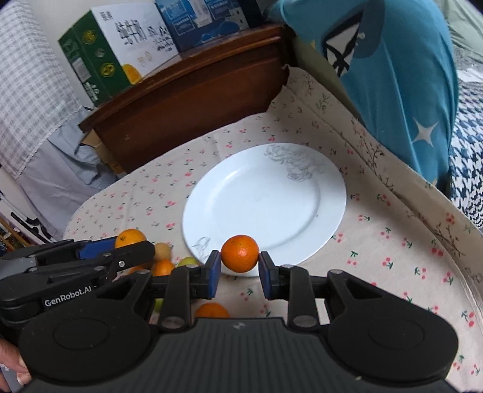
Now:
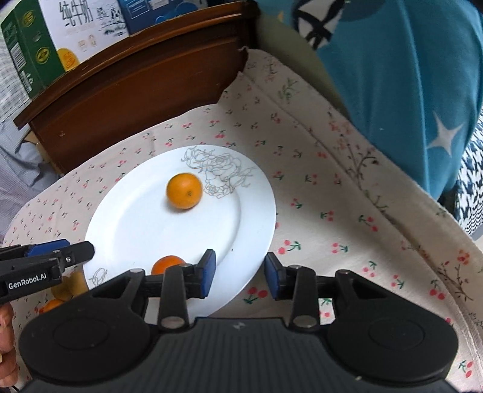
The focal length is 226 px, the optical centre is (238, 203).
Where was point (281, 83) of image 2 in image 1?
[318, 97]
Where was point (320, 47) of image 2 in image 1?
[342, 74]
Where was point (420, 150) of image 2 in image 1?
[407, 143]
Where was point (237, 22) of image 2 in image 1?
[278, 43]
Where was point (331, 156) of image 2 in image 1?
[356, 152]
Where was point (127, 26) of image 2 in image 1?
[175, 42]
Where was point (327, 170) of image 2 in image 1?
[354, 163]
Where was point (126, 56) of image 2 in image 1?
[187, 73]
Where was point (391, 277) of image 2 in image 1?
[401, 239]
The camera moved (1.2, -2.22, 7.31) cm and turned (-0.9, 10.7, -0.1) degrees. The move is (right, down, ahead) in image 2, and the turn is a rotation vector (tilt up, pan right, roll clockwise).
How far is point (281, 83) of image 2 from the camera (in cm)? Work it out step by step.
In image 1: (318, 97)
Lens distortion: too large to triangulate
Depth by eye ~ 21.5 cm
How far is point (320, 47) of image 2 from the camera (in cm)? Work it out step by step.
In image 1: (342, 74)
Lens distortion: too large to triangulate
Depth by eye ~ 12.3 cm
